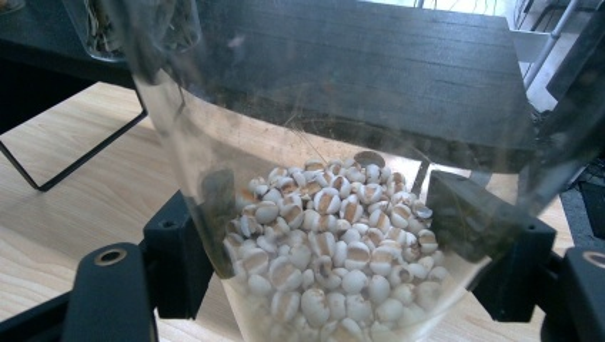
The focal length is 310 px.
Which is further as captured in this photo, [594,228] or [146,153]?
[594,228]

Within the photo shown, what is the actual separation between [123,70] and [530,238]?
215 millimetres

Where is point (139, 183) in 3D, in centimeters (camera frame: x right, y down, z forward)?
(-21.6, 1.6, 41.2)

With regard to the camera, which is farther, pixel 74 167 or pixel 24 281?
pixel 74 167

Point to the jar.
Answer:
(336,235)

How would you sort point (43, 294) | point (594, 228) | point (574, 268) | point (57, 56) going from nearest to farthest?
1. point (574, 268)
2. point (57, 56)
3. point (43, 294)
4. point (594, 228)

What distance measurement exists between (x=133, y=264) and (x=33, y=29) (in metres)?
0.267

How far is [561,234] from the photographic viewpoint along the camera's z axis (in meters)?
0.362

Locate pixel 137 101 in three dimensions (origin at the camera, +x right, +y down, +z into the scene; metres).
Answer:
(-0.294, -0.126, 0.555)

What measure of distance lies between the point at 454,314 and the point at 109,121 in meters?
0.557

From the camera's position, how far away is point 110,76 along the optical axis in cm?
19.6

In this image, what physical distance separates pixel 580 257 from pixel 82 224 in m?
0.437

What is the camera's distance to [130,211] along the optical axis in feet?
1.237

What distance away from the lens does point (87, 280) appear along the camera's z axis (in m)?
0.056

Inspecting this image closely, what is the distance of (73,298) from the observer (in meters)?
0.052

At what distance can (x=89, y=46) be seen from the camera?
193 millimetres

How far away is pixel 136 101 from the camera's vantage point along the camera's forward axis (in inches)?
21.88

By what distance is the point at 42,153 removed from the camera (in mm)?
452
